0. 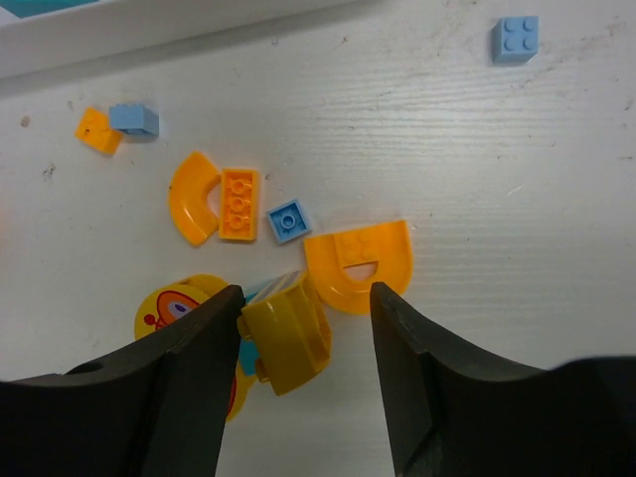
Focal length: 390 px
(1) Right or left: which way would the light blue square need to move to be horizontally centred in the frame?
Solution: left
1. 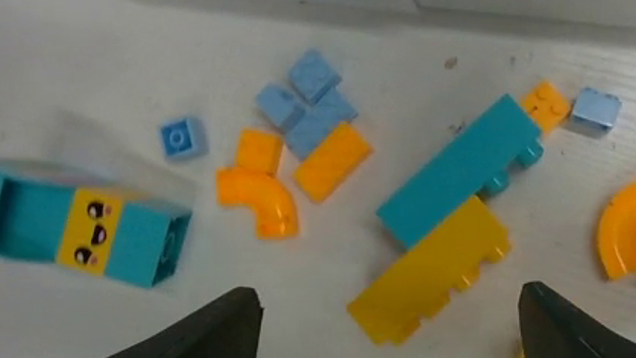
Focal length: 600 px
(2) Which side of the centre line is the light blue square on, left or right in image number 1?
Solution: left
